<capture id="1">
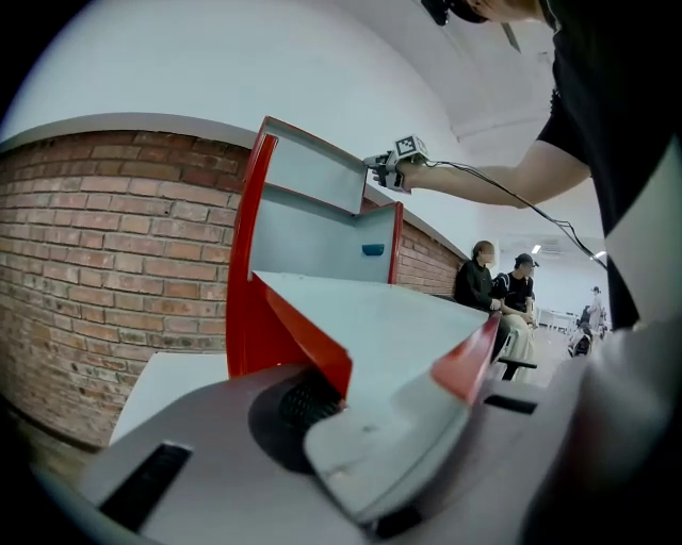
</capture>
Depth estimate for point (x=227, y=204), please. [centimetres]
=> 42.5 cm
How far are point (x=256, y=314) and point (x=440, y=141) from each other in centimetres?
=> 175.6 cm
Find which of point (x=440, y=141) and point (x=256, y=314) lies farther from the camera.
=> point (x=440, y=141)
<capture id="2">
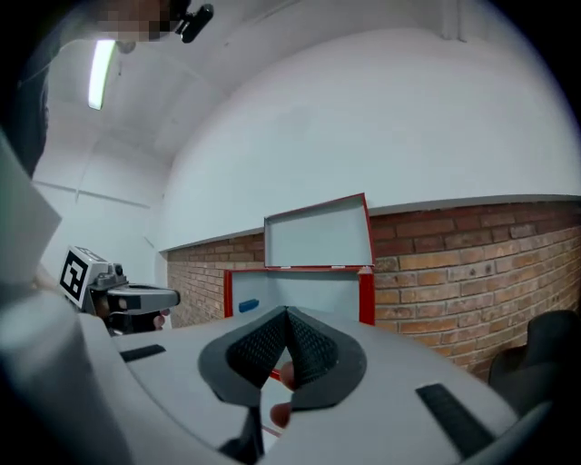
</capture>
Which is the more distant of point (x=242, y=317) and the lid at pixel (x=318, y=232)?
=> the lid at pixel (x=318, y=232)
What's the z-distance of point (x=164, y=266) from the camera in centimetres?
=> 163.5 cm
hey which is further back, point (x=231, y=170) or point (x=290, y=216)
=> point (x=231, y=170)
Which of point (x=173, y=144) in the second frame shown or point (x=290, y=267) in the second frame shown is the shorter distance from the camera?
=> point (x=290, y=267) in the second frame shown
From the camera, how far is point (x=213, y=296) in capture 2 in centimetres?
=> 91.0 cm
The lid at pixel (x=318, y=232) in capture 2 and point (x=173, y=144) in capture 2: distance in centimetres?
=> 275.9 cm
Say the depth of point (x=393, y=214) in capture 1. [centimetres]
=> 37.4 cm
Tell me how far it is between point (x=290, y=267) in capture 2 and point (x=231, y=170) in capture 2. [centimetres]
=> 67.8 cm
